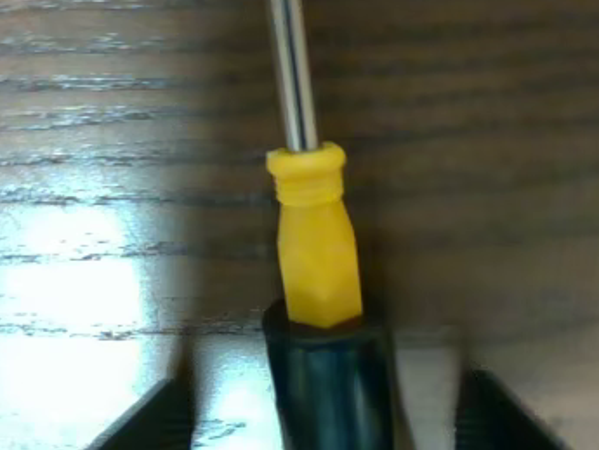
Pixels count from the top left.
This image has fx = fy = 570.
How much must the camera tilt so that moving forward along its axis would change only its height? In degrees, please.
approx. 19 deg

